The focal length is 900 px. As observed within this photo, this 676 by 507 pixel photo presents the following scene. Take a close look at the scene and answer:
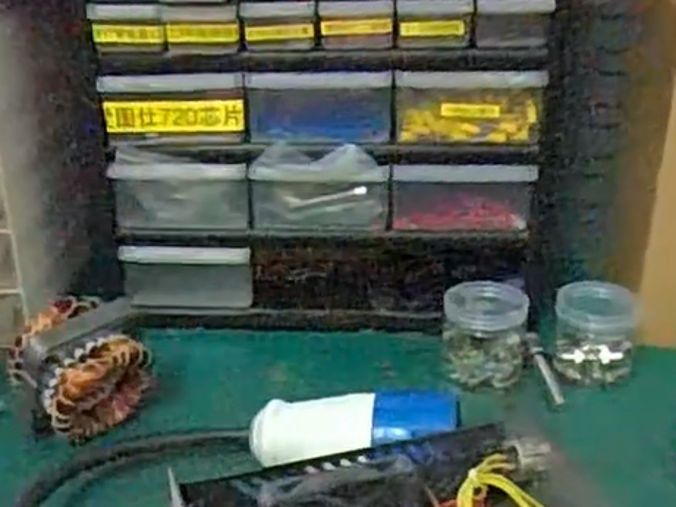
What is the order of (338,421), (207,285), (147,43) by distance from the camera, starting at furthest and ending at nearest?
(207,285) → (147,43) → (338,421)

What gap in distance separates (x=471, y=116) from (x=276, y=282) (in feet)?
0.724

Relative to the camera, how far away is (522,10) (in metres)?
0.666

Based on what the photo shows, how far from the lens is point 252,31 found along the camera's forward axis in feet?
2.220

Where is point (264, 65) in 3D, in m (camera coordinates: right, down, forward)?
(-0.057, -0.145, 0.692)

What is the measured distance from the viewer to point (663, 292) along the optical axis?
2.422 ft

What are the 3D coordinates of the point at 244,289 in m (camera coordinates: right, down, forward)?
(-0.082, 0.031, 0.777)

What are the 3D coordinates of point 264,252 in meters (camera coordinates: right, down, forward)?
(-0.064, -0.001, 0.776)

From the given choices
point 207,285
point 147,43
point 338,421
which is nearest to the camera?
point 338,421

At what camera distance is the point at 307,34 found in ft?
2.230

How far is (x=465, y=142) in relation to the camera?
71.6cm

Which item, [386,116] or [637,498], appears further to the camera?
[386,116]

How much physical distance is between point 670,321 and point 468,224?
0.599ft

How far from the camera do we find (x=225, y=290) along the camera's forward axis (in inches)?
30.48

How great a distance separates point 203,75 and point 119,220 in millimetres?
145

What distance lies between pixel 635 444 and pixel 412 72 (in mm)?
315

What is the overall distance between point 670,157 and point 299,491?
0.424 metres

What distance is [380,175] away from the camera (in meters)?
0.725

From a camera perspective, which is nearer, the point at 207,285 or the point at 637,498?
the point at 637,498

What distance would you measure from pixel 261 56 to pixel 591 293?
12.44 inches

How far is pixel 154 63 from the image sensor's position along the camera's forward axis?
68.7cm

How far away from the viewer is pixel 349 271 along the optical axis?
0.799 m
